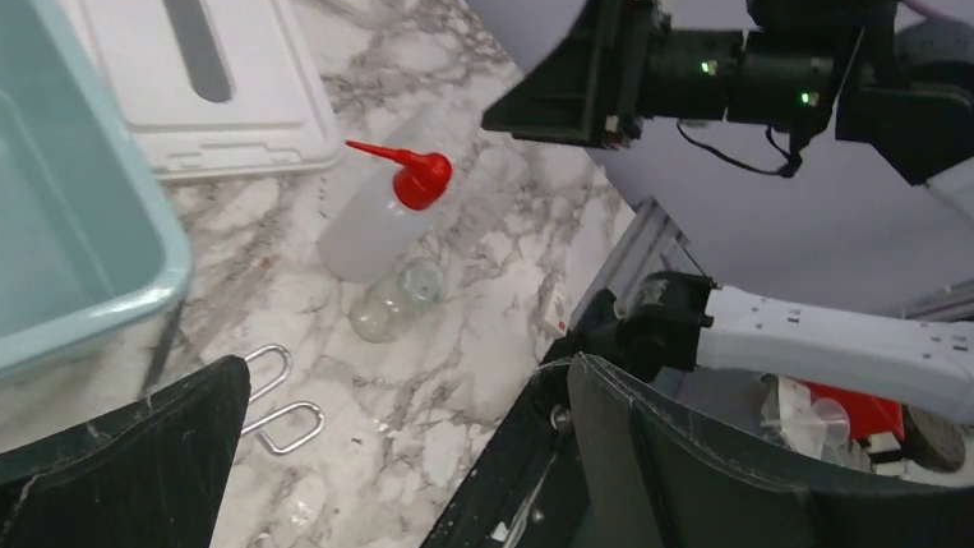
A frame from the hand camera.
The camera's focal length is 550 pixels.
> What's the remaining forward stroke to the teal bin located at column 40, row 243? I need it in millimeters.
177 mm
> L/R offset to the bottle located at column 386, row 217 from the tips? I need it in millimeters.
28 mm left
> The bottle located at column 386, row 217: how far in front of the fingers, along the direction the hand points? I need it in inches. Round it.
8 in
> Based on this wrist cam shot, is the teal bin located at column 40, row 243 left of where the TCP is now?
Yes
